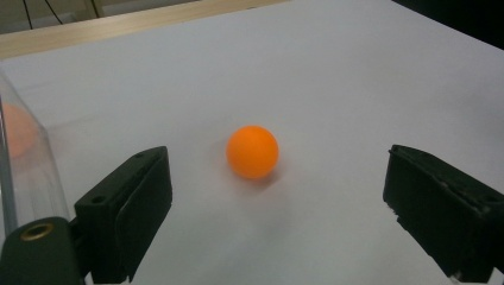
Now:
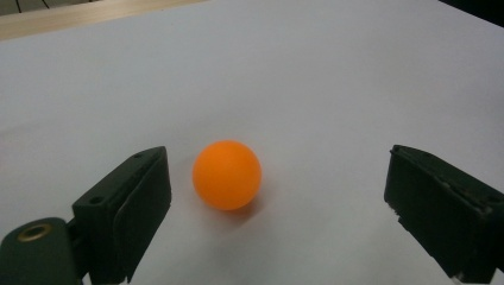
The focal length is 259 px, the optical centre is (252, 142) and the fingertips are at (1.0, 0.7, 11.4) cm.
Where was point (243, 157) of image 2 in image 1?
[265, 138]
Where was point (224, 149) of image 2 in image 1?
[250, 132]
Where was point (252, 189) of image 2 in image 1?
[271, 164]
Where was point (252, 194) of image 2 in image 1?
[271, 167]
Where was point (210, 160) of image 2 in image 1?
[241, 140]
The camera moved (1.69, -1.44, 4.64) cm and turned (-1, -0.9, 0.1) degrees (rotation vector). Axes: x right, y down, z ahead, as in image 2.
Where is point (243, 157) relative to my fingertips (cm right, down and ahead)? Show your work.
In image 1: (265, 138)
Lens distortion: small
Without the rotation = (265, 138) rotated by (1, 0.9, -0.1) degrees = (269, 133)
Parallax in x = 269 − 243 = 26 px
Pixels from centre = 269 − 252 = 17 px
Depth = (focal length × move right − pixels from centre × move ahead) / parallax = (259 × 1.69 − 17 × 4.64) / 26 = (437.71 − 78.88) / 26 = 358.83 / 26 = 13.8 cm
Right of the camera = (x − centre x) × depth / focal length = (243 − 252) × 13.8 / 259 = -0.5 cm
Down from the camera = (y − centre y) × depth / focal length = (157 − 142) × 13.8 / 259 = 0.8 cm
Offset = (right, down, depth) − fingertips = (-0.5, 0.8, 13.8) − (1.0, 0.7, 11.4) = (-1.5, 0.1, 2.4) cm
Would closing now pinch that exact spot? no
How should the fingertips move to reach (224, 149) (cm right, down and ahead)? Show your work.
In image 1: (250, 132)
Lens distortion: small
Without the rotation = (250, 132) rotated by (1, 0.9, -0.1) degrees = (254, 127)
Parallax in x = 254 − 224 = 30 px
Pixels from centre = 254 − 252 = 2 px
Depth = (focal length × move right − pixels from centre × move ahead) / parallax = (259 × 1.69 − 2 × 4.64) / 30 = (437.71 − 9.28) / 30 = 428.43 / 30 = 14.3 cm
Right of the camera = (x − centre x) × depth / focal length = (224 − 252) × 14.3 / 259 = -1.5 cm
Down from the camera = (y − centre y) × depth / focal length = (149 − 142) × 14.3 / 259 = 0.4 cm
Offset = (right, down, depth) − fingertips = (-1.5, 0.4, 14.3) − (1.0, 0.7, 11.4) = (-2.5, -0.3, 2.9) cm
Would closing now pinch that exact spot? no
